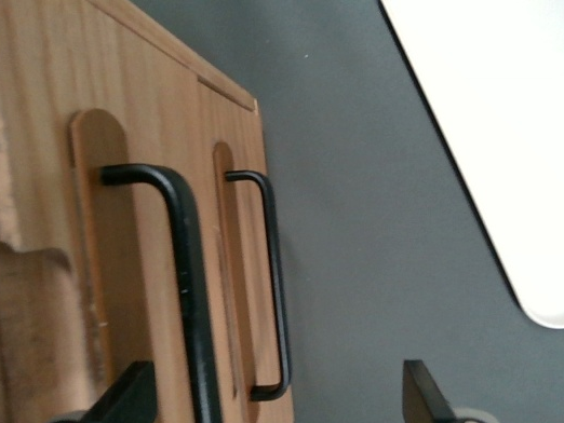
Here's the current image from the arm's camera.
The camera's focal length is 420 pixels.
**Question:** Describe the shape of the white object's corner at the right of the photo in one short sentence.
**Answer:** The corner is rounded.

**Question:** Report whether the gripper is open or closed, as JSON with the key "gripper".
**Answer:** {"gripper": "open"}

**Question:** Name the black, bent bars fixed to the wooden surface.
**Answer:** Handles

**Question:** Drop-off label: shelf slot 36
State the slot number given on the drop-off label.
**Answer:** Slot 36

**Question:** Would you say the dark table seen at (362, 246) sits under 29 cm away from the camera? Write 1 for yes and 0 for no.
**Answer:** 0

